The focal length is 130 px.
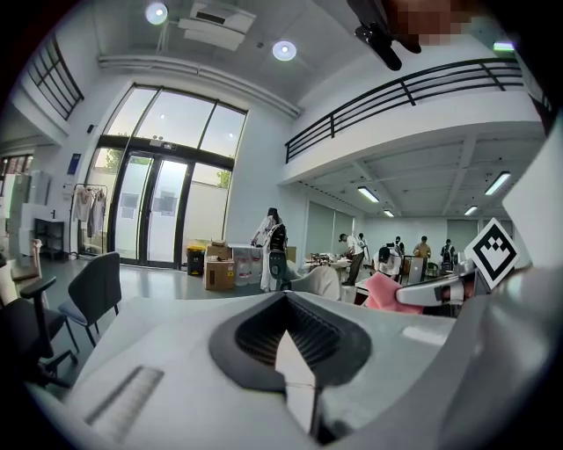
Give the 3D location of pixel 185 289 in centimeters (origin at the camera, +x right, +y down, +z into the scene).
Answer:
(-148.7, 95.6, 165.5)

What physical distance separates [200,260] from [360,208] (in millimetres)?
5865

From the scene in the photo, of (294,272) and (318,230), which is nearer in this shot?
(294,272)

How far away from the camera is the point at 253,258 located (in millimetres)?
2478

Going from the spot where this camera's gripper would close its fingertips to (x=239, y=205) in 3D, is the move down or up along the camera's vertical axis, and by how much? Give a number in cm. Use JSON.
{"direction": "up", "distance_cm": 52.3}

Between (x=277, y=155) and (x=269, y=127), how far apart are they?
84.9 centimetres

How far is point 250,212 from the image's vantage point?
288.8 centimetres

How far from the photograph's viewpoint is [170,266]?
218.0cm

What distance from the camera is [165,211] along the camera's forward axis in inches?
84.79

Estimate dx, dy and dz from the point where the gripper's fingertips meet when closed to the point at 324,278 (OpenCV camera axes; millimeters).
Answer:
(352, 395, 986)

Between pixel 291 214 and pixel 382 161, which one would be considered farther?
pixel 291 214

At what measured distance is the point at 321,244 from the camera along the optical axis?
4295 mm

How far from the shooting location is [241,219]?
2787mm

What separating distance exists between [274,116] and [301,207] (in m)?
2.76

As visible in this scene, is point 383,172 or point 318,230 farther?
point 318,230

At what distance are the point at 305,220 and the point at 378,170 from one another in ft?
7.33

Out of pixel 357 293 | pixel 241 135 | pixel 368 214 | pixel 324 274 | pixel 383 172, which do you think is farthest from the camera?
pixel 368 214

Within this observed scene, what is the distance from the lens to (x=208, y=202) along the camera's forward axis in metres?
2.63

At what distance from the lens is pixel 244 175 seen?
2.80 meters

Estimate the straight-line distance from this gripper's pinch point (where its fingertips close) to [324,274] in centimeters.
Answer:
112.5

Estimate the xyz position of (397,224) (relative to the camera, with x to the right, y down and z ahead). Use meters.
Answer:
(4.593, -0.101, 4.407)

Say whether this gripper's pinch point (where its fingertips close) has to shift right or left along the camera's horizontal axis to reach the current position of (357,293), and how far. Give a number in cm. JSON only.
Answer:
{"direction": "right", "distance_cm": 95.7}

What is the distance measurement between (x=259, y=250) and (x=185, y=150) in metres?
2.66

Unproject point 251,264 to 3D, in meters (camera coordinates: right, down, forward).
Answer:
(-0.577, 0.676, 2.341)

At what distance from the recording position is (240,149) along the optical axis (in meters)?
2.72

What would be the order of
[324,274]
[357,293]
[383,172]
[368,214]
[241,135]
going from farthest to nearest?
[368,214]
[241,135]
[383,172]
[357,293]
[324,274]

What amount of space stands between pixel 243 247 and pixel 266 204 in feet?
4.02
